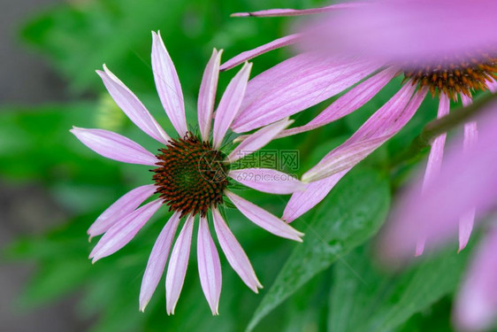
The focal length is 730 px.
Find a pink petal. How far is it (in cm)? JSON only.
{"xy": [434, 161], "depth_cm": 20.8}
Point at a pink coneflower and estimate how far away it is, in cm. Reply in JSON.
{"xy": [187, 181], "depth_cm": 24.0}
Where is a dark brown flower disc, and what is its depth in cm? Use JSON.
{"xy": [191, 175], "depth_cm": 23.8}
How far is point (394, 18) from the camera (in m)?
0.137
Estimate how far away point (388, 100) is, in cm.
21.9
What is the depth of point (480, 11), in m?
0.138
